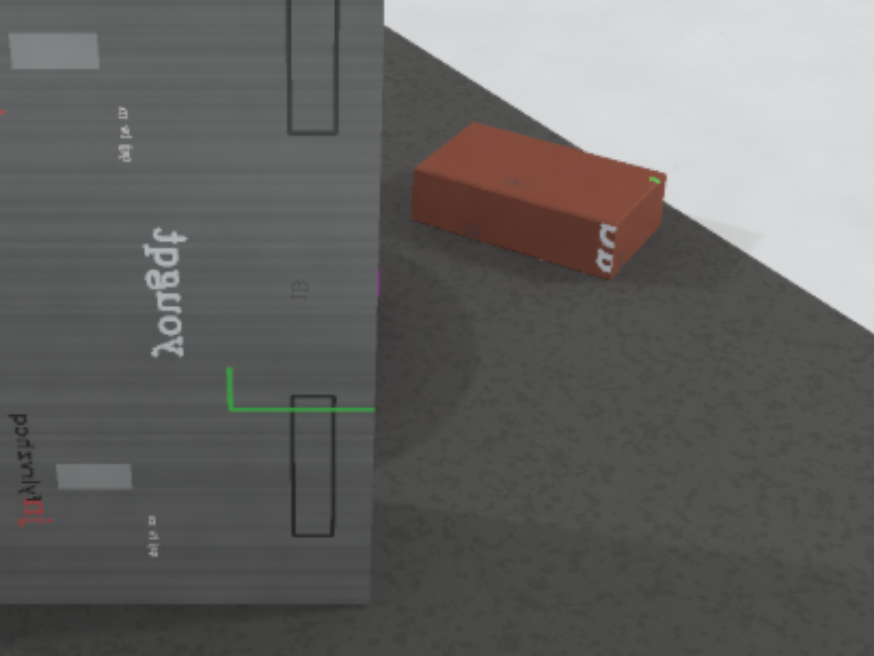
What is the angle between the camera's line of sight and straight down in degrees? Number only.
57
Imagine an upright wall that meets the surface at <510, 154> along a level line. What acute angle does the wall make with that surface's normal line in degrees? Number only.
0
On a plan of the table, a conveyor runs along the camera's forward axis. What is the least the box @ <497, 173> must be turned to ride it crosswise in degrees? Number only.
29
